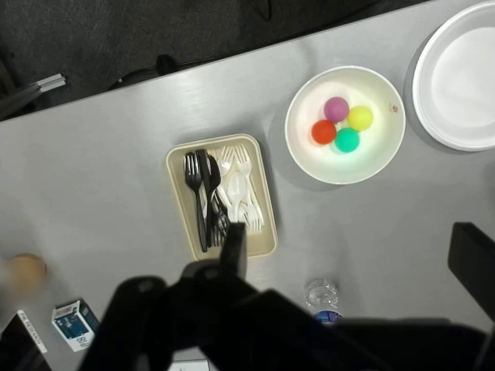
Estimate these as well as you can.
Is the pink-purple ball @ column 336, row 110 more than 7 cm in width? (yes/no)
No
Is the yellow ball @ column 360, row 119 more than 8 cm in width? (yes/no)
No
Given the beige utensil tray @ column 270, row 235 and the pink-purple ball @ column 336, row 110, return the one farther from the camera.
The beige utensil tray
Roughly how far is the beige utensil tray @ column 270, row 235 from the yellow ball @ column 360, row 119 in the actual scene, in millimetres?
254 mm
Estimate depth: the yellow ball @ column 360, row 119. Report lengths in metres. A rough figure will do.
0.59 m
